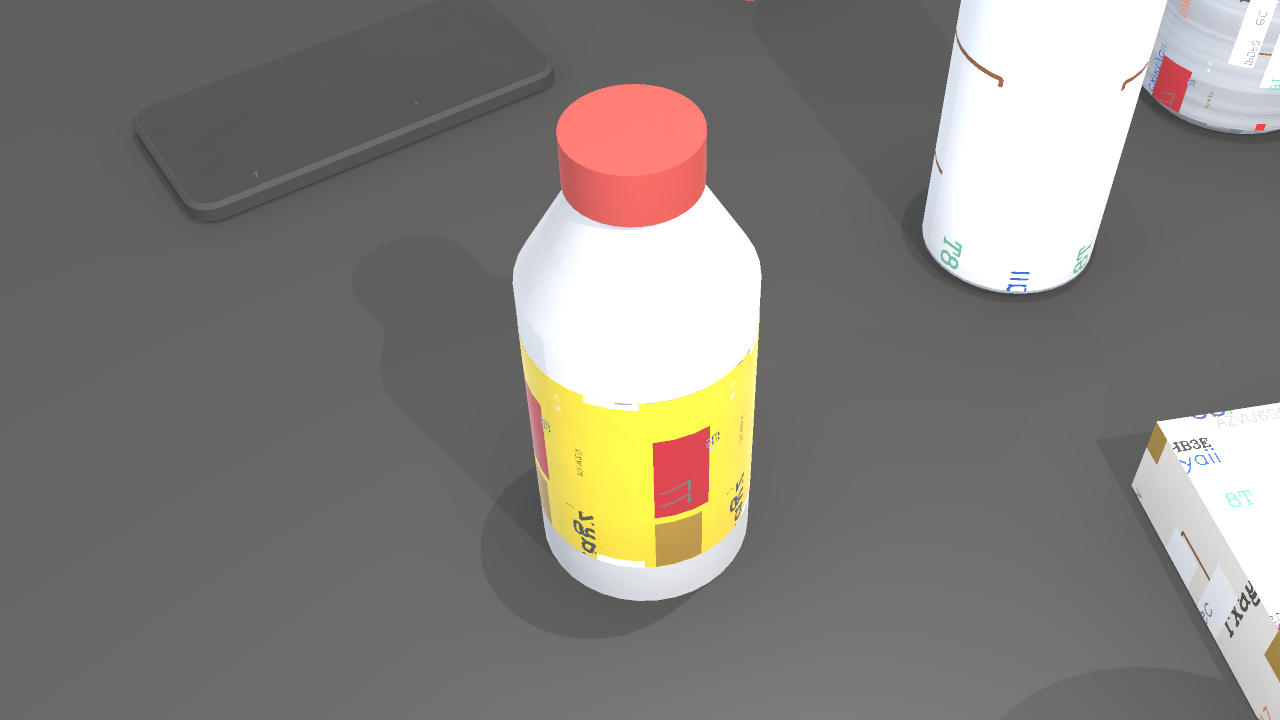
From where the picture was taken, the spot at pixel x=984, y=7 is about 35.1 centimeters away.
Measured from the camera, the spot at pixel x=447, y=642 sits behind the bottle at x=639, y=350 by 5.9 centimeters.
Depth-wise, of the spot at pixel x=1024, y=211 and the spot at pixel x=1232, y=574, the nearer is the spot at pixel x=1232, y=574.
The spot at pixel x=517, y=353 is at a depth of 40.0 centimeters.
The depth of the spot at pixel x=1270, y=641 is 30.1 centimeters.
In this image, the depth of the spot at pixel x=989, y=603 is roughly 33.6 centimeters.
